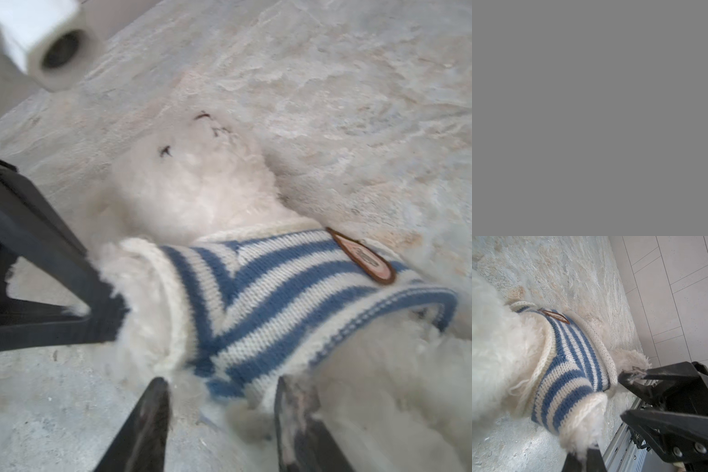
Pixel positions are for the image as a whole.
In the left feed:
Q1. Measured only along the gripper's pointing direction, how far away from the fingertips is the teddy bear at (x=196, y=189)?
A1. 10.6 cm

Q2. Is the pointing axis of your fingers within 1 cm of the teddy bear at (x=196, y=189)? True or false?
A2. False

